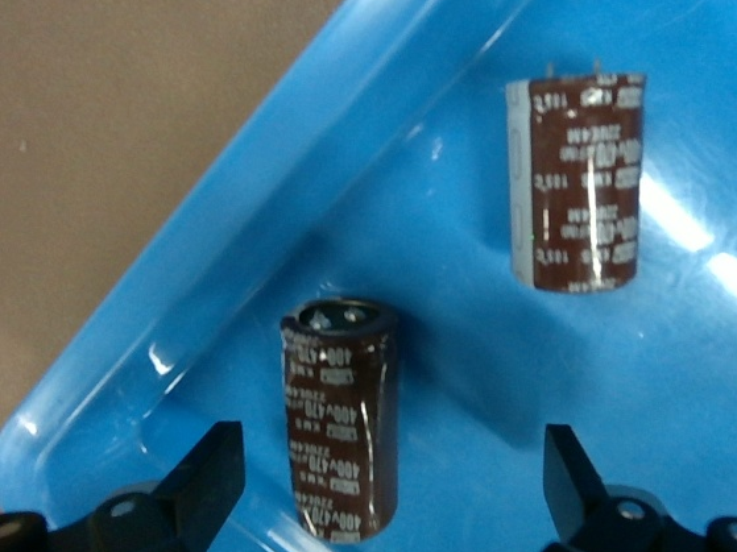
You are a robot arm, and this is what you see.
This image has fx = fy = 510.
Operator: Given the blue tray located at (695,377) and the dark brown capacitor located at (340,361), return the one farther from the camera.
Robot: the blue tray
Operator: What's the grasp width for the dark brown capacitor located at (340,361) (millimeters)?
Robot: about 28 millimeters
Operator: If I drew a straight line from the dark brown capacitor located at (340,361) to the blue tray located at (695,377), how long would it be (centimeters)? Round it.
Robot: about 10 centimeters
